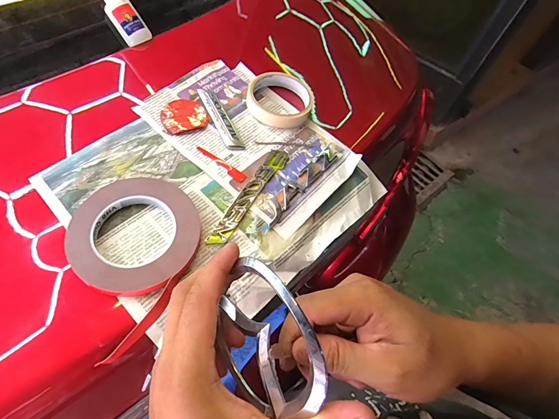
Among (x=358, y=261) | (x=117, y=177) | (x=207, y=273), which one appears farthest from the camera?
(x=358, y=261)

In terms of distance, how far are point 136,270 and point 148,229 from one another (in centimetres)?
5.1

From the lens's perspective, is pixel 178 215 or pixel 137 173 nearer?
pixel 178 215

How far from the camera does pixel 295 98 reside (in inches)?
18.74

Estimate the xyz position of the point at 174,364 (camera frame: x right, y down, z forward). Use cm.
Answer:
(-5.8, 8.5, 17.6)

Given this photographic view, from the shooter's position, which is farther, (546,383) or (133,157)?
(133,157)

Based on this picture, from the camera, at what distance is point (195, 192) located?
361mm

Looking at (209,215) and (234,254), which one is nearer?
(234,254)

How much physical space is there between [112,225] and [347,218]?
0.254 metres

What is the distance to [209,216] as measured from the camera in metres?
0.348

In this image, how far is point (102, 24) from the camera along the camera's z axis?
0.460 metres

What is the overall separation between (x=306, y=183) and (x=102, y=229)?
0.226 m

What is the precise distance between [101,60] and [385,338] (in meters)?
0.484

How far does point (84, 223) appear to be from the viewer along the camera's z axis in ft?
1.005

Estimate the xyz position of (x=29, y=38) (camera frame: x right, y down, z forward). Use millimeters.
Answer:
(-335, -230, 410)

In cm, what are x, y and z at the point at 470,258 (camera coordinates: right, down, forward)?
(89.6, 23.0, 166.8)

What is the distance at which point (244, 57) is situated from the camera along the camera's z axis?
2.492 metres

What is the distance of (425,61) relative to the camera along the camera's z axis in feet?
6.535

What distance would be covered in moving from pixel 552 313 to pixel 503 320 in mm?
247

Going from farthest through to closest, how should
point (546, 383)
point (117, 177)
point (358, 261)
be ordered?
1. point (358, 261)
2. point (117, 177)
3. point (546, 383)

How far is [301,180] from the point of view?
0.388 metres

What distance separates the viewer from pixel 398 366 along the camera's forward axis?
212 millimetres

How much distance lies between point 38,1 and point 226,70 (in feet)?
0.887
